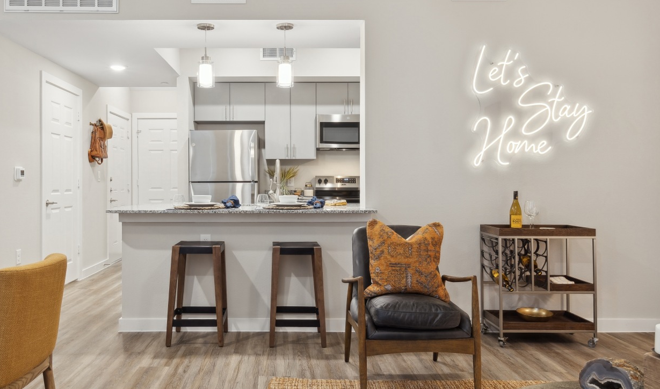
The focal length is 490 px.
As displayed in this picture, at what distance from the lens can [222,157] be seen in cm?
563

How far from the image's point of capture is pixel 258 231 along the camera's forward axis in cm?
374

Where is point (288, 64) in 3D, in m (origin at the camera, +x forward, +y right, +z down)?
(3.84, -0.33, -1.03)

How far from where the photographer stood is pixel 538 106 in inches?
153

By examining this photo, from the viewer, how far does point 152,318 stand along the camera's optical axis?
12.1 feet

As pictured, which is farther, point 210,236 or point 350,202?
point 350,202

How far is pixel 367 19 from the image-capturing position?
3.74 metres

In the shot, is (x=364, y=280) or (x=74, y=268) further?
(x=74, y=268)

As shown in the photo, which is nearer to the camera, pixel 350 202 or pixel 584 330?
pixel 584 330

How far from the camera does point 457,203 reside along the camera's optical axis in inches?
152

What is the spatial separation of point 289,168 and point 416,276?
3.59 m

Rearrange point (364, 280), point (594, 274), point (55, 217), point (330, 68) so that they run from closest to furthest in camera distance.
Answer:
1. point (364, 280)
2. point (594, 274)
3. point (55, 217)
4. point (330, 68)

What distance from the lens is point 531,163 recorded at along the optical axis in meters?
3.89

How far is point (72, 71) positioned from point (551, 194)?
4908 mm

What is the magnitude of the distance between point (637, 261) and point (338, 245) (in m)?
2.29

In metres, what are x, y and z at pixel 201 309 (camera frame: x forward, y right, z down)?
(3.54, -0.95, 0.84)

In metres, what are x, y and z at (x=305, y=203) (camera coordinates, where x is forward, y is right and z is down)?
(3.97, -0.21, 0.07)

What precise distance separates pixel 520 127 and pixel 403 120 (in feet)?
2.95

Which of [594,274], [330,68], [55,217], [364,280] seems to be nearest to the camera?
[364,280]

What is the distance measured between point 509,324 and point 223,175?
3421mm

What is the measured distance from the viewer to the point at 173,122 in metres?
7.29

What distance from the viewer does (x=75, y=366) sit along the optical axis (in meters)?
2.94

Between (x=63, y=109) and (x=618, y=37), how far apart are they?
5.18m
